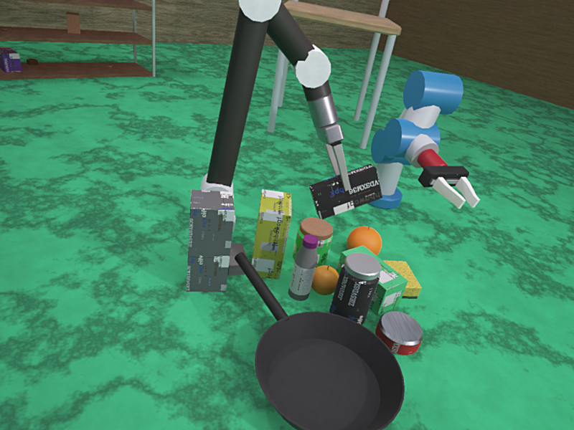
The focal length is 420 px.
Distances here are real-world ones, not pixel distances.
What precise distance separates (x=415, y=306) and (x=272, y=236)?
34.4 cm

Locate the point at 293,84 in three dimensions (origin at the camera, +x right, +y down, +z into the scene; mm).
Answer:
(40, -774, 2456)

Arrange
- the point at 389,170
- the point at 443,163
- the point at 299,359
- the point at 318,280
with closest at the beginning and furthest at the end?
1. the point at 299,359
2. the point at 318,280
3. the point at 443,163
4. the point at 389,170

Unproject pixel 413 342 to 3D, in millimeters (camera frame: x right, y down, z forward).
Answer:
(228, 231, 749)

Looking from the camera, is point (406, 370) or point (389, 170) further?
point (389, 170)

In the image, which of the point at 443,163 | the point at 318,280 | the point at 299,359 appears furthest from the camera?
the point at 443,163

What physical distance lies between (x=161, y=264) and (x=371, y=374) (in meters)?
0.472

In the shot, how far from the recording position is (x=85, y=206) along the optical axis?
1.014m

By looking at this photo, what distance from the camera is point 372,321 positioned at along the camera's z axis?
2.717 ft

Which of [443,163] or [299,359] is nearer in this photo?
[299,359]

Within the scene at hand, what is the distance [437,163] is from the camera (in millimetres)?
970

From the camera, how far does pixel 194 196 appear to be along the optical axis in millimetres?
757

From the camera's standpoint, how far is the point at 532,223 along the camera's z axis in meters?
1.337

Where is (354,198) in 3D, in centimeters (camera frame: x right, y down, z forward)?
(16.4, -3.9, 100.6)

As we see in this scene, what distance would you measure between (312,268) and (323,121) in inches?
13.31

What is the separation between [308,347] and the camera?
73.9 centimetres

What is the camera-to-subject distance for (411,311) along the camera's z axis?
0.873 m

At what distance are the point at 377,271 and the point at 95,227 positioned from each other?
25.03 inches

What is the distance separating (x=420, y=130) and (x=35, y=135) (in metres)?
1.161

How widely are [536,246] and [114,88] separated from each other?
1.748 metres

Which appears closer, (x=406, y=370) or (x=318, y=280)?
(x=406, y=370)

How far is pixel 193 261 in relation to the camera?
78.1 centimetres

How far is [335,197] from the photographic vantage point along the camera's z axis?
39.18 inches
